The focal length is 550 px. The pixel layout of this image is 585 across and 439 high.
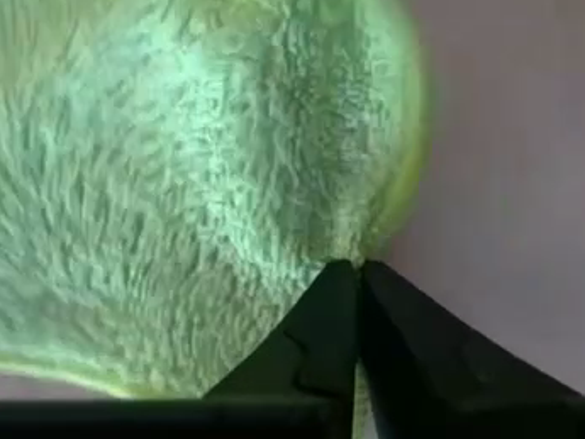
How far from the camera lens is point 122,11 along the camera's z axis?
119mm

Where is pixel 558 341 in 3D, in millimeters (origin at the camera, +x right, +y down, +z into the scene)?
(58, 27, 119)

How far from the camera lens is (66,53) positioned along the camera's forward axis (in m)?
0.122

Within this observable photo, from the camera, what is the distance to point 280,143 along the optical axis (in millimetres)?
118

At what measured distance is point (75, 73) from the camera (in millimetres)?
122

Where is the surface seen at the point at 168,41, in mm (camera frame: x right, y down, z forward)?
(-26, -38, 117)

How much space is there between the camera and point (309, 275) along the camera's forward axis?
121mm

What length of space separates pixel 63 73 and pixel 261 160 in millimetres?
49

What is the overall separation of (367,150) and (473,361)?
0.061 metres

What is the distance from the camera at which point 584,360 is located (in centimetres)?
11.8

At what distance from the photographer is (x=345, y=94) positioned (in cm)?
11.6

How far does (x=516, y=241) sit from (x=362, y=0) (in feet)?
0.205

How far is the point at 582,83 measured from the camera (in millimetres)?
119

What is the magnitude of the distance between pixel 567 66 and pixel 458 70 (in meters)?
0.024

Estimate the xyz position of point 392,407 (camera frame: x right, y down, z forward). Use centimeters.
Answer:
(1.5, 2.8, 8.1)

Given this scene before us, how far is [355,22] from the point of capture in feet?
0.374

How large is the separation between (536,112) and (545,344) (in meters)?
0.051

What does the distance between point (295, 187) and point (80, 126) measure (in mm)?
50
